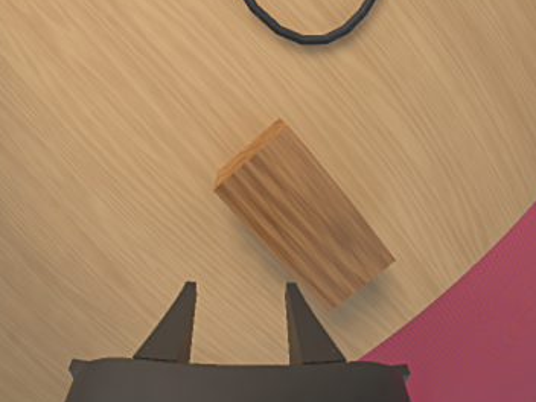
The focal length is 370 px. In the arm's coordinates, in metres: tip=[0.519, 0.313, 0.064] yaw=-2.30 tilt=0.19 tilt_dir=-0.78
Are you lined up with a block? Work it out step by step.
Block: pixel (302, 215)
Where the gripper would land: (240, 231)
Error right in the image ≈ 0.031 m
Error up in the image ≈ 0.027 m
Image right, in the arm's axes = (cos(yaw), sin(yaw)) = (cos(-2.30), sin(-2.30)) = (-0.666, -0.746)
Image up, in the arm's axes = (-sin(yaw), cos(yaw)) = (0.746, -0.666)
Move = error right × image right + error up × image up = 0.031 × (-0.666, -0.746) + 0.027 × (0.746, -0.666) = (-0.001, -0.041) m
Goal = tip + move = (0.519, 0.313) + (-0.001, -0.041) = (0.518, 0.272) m
Length of the move = √((-0.001)² + (-0.041)²) = 0.041 m
Lined up (within 0.02 m)? 0.041 ≥ 0.02, so no
